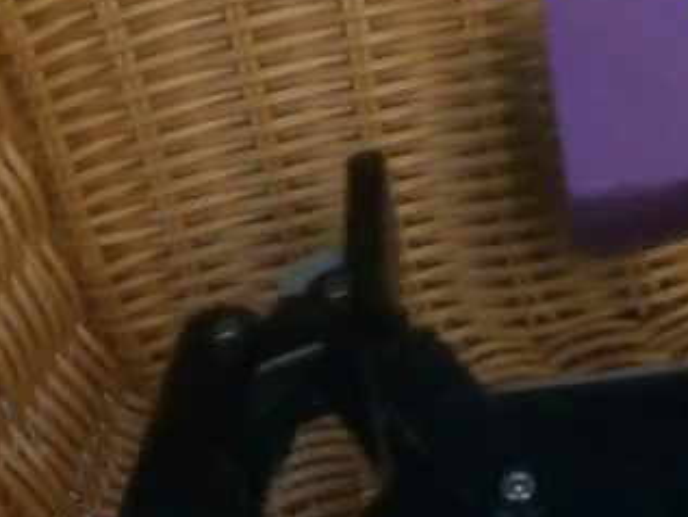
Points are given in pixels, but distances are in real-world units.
Between the spot at pixel (400, 196) and the spot at pixel (326, 244), how far is it?
Answer: 0.020 m.
Distance between the spot at pixel (124, 448) and the spot at pixel (315, 502) please
Answer: 0.047 m.
i need the depth for the spot at pixel (241, 109)
Answer: 0.292 m.
In this picture, how far from the camera is the spot at pixel (326, 244)?
Answer: 0.298 m.
Range to the spot at pixel (571, 309)?
Answer: 0.305 m.
Can you tell if the spot at pixel (684, 209) is closer to the camera than the spot at pixel (315, 502)? True or false?
Answer: True.
distance camera the spot at pixel (400, 196)
Answer: 0.296 m.
In three-dimensional space, how far apart are the spot at pixel (241, 109) and the spot at pixel (571, 309)?
Answer: 0.088 m.
